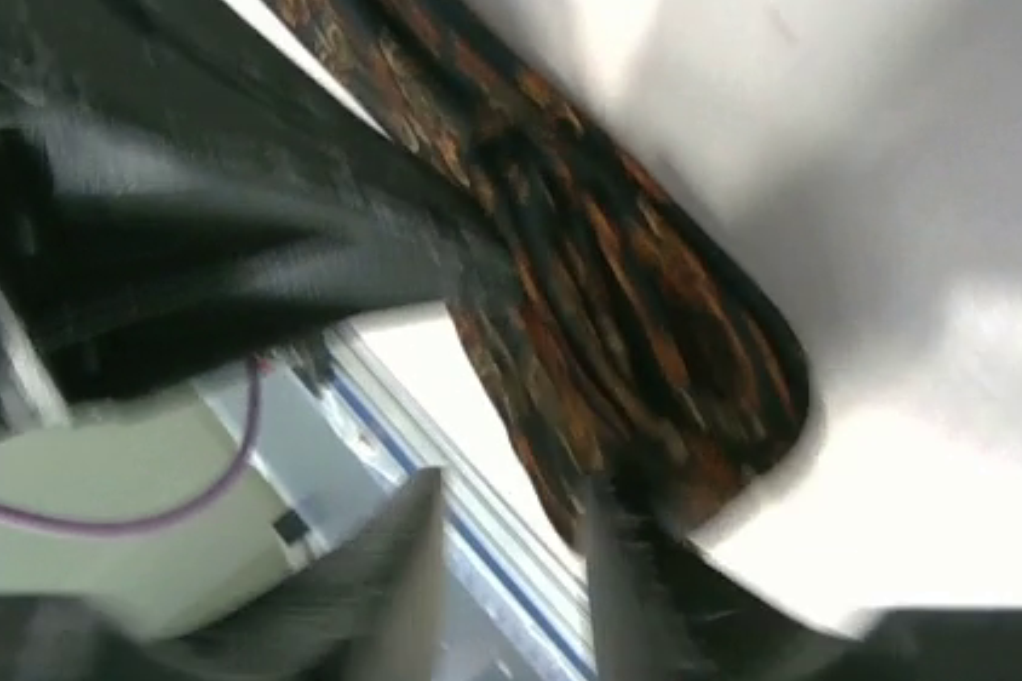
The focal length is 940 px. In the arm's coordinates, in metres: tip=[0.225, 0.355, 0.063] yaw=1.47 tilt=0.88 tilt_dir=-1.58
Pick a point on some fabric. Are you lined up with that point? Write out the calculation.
Fabric: pixel (640, 350)
Spot straight below the gripper: (629, 373)
Offset right in the picture: about -0.001 m
Offset up in the picture: about 0.003 m
Picture right, in the arm's axes = (cos(yaw), sin(yaw)) = (cos(1.47), sin(1.47)) = (0.101, 0.995)
Picture up, in the arm's axes = (-sin(yaw), cos(yaw)) = (-0.995, 0.101)
Move = offset right * picture right + offset up * picture up = -0.001 * (0.101, 0.995) + 0.003 * (-0.995, 0.101) = (-0.003, -0.001) m
Target = tip + move = (0.225, 0.355) + (-0.003, -0.001) = (0.222, 0.354) m
Distance to move = sqrt((-0.003)^2 + (-0.001)^2) = 0.003 m
Lined up (within 0.02 m)? 0.003 < 0.02, so yes
